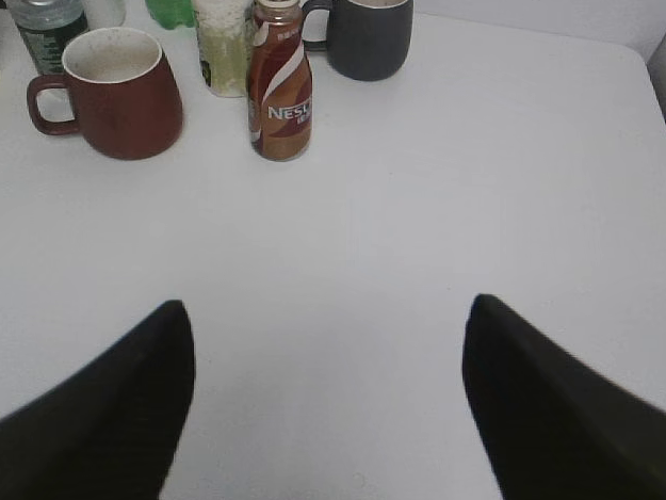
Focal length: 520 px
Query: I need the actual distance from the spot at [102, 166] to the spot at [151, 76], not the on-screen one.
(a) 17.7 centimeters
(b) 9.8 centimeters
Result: (b) 9.8 centimeters
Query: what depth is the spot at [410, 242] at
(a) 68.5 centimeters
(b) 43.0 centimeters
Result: (b) 43.0 centimeters
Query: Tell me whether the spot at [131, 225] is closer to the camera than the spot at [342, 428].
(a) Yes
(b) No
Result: (b) No
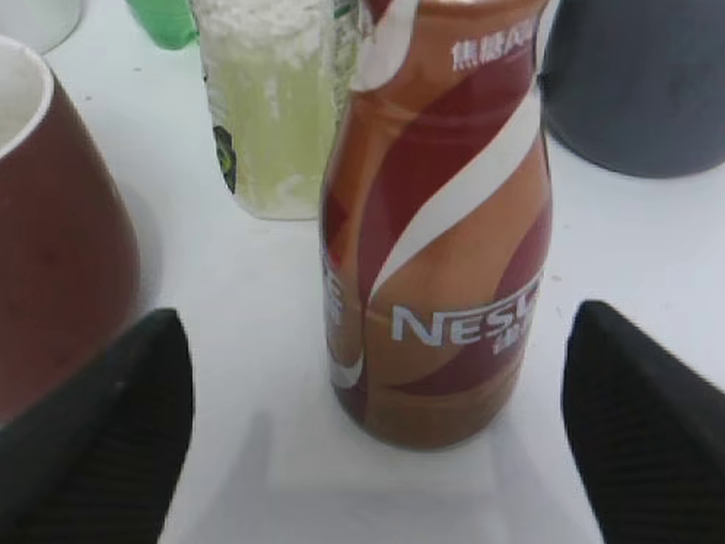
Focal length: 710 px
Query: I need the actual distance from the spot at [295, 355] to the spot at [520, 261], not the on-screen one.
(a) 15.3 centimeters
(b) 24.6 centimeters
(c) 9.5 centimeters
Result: (c) 9.5 centimeters
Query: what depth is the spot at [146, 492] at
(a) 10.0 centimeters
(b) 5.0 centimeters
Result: (a) 10.0 centimeters
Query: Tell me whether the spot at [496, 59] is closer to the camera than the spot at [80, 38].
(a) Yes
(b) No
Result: (a) Yes
